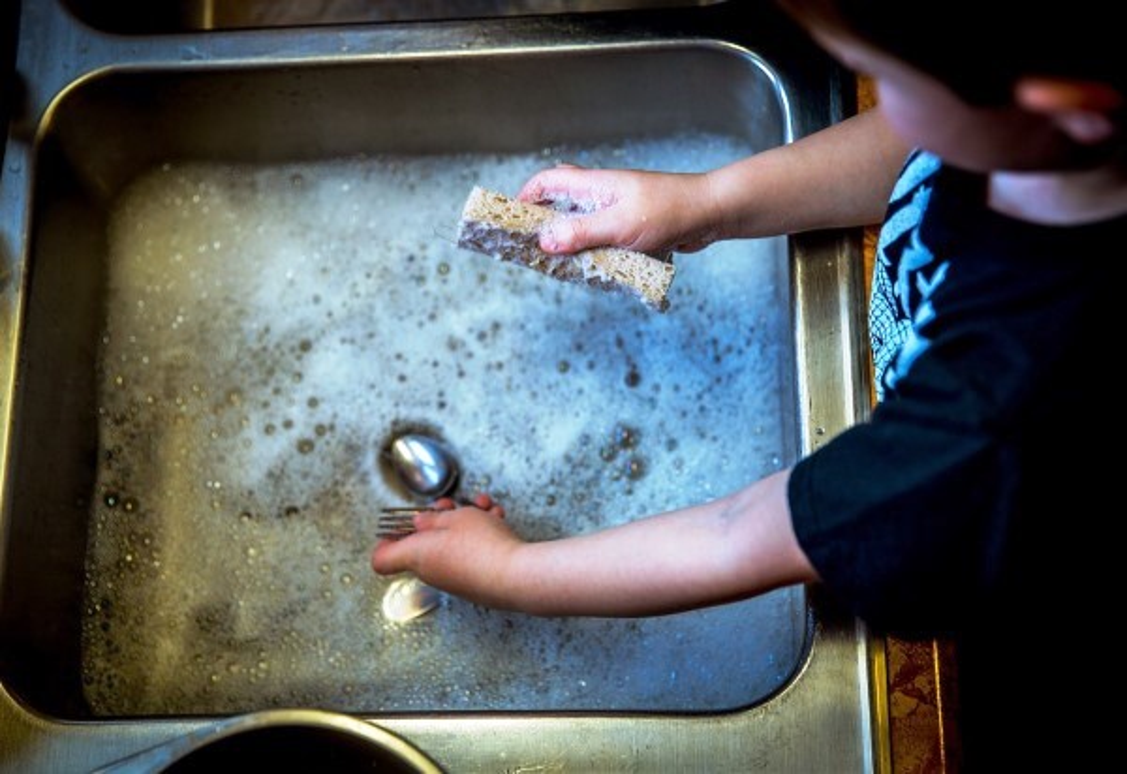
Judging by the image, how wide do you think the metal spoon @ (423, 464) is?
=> about 4.3 centimetres
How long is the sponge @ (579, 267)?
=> about 11.5 centimetres
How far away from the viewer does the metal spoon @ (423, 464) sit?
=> about 92.5 centimetres
